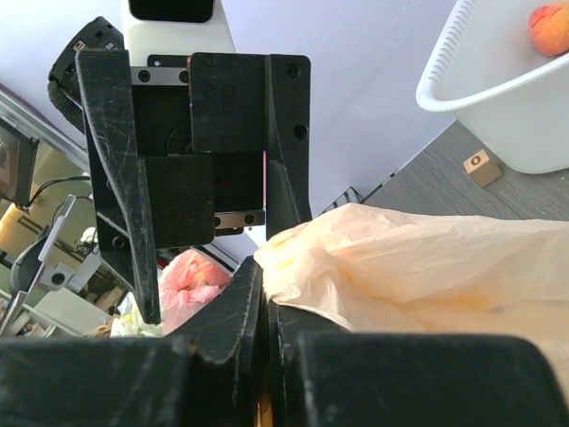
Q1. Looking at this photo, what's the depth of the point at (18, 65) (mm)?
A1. approx. 679 millimeters

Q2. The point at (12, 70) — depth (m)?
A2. approx. 0.683 meters

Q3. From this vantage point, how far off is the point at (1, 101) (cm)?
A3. approx. 69.5 centimeters

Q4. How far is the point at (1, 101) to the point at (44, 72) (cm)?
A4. approx. 9.5 centimeters

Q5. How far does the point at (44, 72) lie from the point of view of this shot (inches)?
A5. approx. 27.0 inches

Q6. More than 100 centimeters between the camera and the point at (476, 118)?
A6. no

